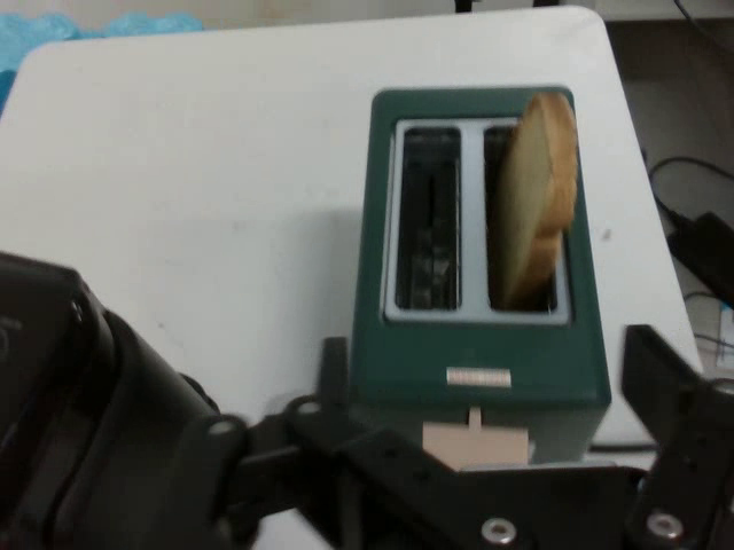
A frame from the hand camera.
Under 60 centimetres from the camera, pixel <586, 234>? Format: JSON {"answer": true}
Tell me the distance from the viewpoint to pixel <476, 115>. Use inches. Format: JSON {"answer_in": 16.9}
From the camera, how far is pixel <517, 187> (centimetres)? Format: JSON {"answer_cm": 40.2}
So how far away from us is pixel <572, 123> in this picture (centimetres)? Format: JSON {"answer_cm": 35.8}
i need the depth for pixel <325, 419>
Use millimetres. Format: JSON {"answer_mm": 135}
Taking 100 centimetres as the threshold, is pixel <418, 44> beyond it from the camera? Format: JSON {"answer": false}
